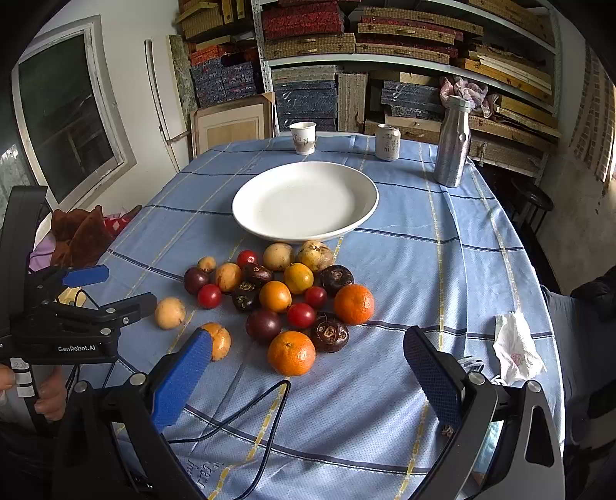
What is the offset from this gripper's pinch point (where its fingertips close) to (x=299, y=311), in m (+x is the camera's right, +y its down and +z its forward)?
(-0.013, 0.018, 0.127)

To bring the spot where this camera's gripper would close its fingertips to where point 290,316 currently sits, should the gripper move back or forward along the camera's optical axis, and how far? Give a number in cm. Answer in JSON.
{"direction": "forward", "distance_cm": 12.8}

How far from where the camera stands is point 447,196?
419mm

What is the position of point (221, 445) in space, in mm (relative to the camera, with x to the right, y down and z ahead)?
(-89, 185, 175)

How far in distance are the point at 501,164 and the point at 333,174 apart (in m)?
1.31

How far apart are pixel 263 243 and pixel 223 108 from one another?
142.4 centimetres

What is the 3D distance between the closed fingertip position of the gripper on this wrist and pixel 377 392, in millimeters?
141

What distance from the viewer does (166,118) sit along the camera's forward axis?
3.839 feet

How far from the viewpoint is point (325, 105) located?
4.006 ft

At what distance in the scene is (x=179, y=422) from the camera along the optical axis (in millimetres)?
189

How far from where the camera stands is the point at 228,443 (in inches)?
6.96

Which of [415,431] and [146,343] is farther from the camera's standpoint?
[146,343]

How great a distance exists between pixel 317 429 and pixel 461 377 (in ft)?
0.58

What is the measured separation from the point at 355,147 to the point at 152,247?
58.5 cm

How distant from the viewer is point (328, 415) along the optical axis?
197 millimetres

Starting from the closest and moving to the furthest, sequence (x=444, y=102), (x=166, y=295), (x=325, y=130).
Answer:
(x=166, y=295) < (x=444, y=102) < (x=325, y=130)

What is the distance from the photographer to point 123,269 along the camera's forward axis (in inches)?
14.31

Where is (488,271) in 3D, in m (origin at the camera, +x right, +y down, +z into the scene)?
(0.276, 0.014, 0.290)

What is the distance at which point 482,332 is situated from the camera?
0.759 ft

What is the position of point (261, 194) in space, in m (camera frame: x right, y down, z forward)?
(-0.097, -0.137, 0.454)

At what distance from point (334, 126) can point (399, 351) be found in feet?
4.73

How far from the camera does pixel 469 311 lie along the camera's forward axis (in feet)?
0.83

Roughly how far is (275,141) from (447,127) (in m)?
0.53

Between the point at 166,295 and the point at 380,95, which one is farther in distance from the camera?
the point at 380,95

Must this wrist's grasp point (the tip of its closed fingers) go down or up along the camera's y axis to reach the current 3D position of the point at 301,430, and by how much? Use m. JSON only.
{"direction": "down", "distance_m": 0.126}

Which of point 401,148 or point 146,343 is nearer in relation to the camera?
point 146,343

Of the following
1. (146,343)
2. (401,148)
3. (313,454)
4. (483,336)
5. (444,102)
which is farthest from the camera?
(444,102)
